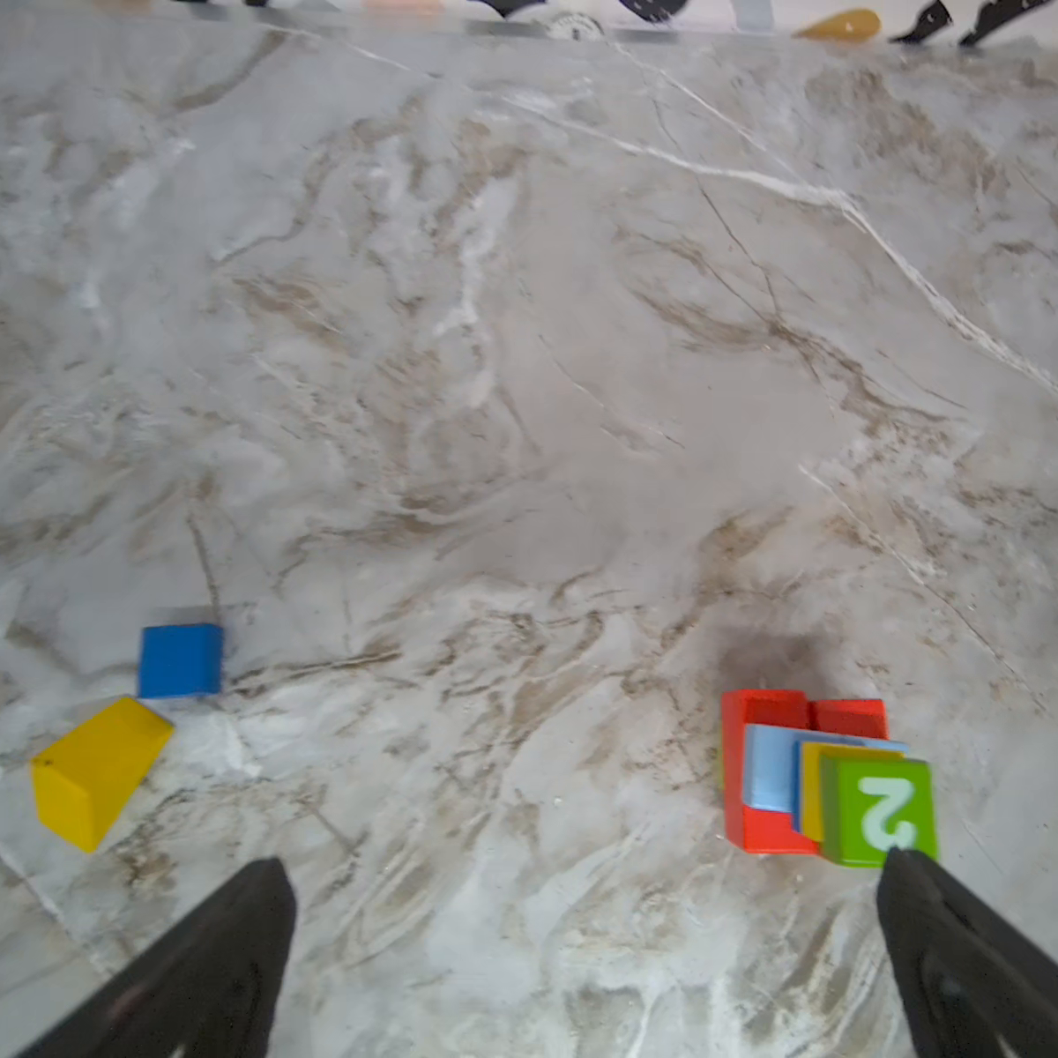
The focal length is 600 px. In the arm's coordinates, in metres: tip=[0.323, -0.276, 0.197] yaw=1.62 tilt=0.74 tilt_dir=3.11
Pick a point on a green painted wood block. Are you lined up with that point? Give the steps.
Green painted wood block: at (879, 806)
Spot straight below the gripper: (555, 793)
Offset right in the picture ≈ 0.097 m
Offset up in the picture ≈ 0.003 m
Picture right, in the arm's axes = (cos(yaw), sin(yaw)) = (cos(1.62), sin(1.62)) = (-0.049, 0.999)
Picture up, in the arm's axes = (-sin(yaw), cos(yaw)) = (-0.999, -0.049)
Move = offset right × picture right + offset up × picture up = 0.097 × (-0.049, 0.999) + 0.003 × (-0.999, -0.049) = (-0.008, 0.097) m
New position = tip + move = (0.323, -0.276) + (-0.008, 0.097) = (0.315, -0.179) m
Distance to move = √((-0.008)² + 0.097²) = 0.097 m
Lined up (within 0.02 m)? 0.097 ≥ 0.02, so no
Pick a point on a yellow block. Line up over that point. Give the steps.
Yellow block: at (85, 773)
Spot straight below the gripper: (555, 793)
Offset right in the picture ≈ -0.195 m
Offset up in the picture ≈ 0.011 m
Picture right, in the arm's axes = (cos(yaw), sin(yaw)) = (cos(1.62), sin(1.62)) = (-0.049, 0.999)
Picture up, in the arm's axes = (-sin(yaw), cos(yaw)) = (-0.999, -0.049)
Move = offset right × picture right + offset up × picture up = -0.195 × (-0.049, 0.999) + 0.011 × (-0.999, -0.049) = (-0.001, -0.195) m
New position = tip + move = (0.323, -0.276) + (-0.001, -0.195) = (0.322, -0.471) m
Distance to move = √((-0.001)² + (-0.195)²) = 0.195 m
Lined up to begin with (within 0.02 m)? 0.195 ≥ 0.02, so no
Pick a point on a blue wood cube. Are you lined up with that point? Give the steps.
Blue wood cube: at (180, 670)
Spot straight below the gripper: (555, 793)
Offset right in the picture ≈ -0.170 m
Offset up in the picture ≈ 0.051 m
Picture right, in the arm's axes = (cos(yaw), sin(yaw)) = (cos(1.62), sin(1.62)) = (-0.049, 0.999)
Picture up, in the arm's axes = (-sin(yaw), cos(yaw)) = (-0.999, -0.049)
Move = offset right × picture right + offset up × picture up = -0.170 × (-0.049, 0.999) + 0.051 × (-0.999, -0.049) = (-0.043, -0.172) m
New position = tip + move = (0.323, -0.276) + (-0.043, -0.172) = (0.280, -0.448) m
Distance to move = √((-0.043)² + (-0.172)²) = 0.177 m
Lined up (within 0.02 m)? 0.177 ≥ 0.02, so no
